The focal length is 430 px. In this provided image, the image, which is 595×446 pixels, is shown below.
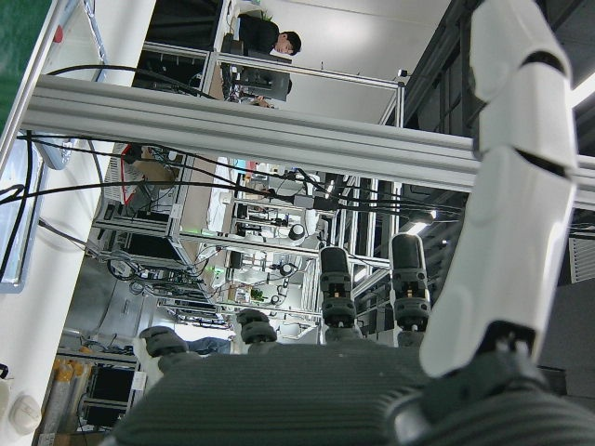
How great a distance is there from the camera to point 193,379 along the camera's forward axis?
0.317 ft

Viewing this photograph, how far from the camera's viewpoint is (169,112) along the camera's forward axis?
483 millimetres

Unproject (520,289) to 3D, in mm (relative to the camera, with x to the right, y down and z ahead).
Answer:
(43, 12, 84)

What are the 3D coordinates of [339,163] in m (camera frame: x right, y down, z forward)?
(0.047, -0.072, 0.492)

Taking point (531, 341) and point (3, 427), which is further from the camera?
point (3, 427)

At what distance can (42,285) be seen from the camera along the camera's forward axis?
892 millimetres

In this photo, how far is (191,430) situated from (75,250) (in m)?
1.075

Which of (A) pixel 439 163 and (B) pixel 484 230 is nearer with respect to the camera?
(B) pixel 484 230

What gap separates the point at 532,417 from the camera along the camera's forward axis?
7.7 cm

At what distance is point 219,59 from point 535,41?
252.6 cm

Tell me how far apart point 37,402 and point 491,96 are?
110.7cm

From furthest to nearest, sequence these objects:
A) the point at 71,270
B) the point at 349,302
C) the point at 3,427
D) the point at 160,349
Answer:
the point at 71,270, the point at 3,427, the point at 349,302, the point at 160,349

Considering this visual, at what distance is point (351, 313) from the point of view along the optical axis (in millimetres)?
238

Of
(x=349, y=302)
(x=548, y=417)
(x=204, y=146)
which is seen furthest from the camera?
(x=204, y=146)

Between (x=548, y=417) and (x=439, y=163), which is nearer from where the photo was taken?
(x=548, y=417)

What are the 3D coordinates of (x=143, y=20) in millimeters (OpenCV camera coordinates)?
(-461, -610, 1276)

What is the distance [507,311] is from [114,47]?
123.3cm

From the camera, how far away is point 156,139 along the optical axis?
1.567ft

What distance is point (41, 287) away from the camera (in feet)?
2.914

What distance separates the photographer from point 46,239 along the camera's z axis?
88.6 cm

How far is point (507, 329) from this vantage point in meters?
0.084

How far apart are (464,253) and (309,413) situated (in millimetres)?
48
